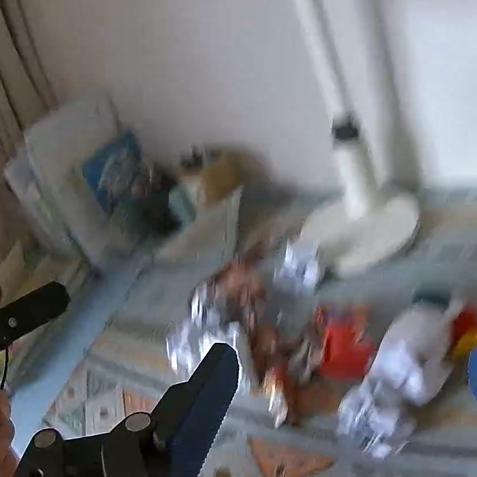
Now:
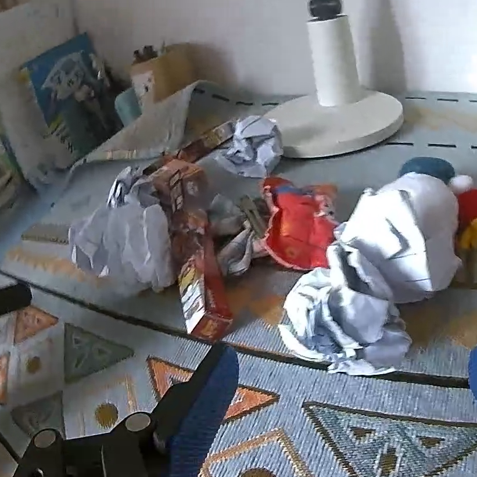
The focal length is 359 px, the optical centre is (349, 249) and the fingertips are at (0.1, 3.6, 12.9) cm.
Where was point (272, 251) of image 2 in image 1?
[326, 368]
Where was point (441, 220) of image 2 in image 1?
[437, 345]
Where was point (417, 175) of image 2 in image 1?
[423, 304]
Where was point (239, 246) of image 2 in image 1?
[302, 361]
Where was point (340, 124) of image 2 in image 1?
[368, 237]
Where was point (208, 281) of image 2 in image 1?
[284, 390]
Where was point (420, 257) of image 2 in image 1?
[421, 380]
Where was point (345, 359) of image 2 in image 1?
[377, 440]
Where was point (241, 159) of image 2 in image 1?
[294, 279]
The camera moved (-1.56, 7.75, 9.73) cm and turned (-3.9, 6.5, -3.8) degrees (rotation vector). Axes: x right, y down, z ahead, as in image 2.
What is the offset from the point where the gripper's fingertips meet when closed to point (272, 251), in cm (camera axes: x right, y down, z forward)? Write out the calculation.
In image 1: (326, 368)
Lens distortion: too large to triangulate
Depth ~ 19.0 cm
Right of the camera = (x - centre x) * depth / focal length = (272 - 349) * 19.0 / 359 = -4.1 cm
Down from the camera = (y - centre y) * depth / focal length = (251 - 249) * 19.0 / 359 = 0.1 cm
Offset = (right, down, depth) - fingertips = (-4.1, 0.1, 19.0) - (0.1, 3.6, 12.9) = (-4.2, -3.5, 6.1) cm
Would closing now pinch that exact spot? no
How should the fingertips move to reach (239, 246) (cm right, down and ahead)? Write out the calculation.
In image 1: (302, 361)
Lens distortion: small
Without the rotation = (302, 361) rotated by (3.9, -6.5, 3.8) degrees = (254, 332)
Shift in y = 332 - 246 = 86 px
Pixels from centre = 332 - 249 = 83 px
Depth = (focal length * move down - pixels from centre * move ahead) / shift = (359 * 7.75 - 83 * 9.73) / 86 = (2782.25 - 807.59) / 86 = 1974.66 / 86 = 23.0 cm
Right of the camera ~ -7.3 cm
Down from the camera ~ -0.2 cm
Offset = (right, down, depth) - fingertips = (-7.3, -0.2, 23.0) - (0.1, 3.6, 12.9) = (-7.4, -3.8, 10.1) cm
Would closing now pinch that exact spot? no
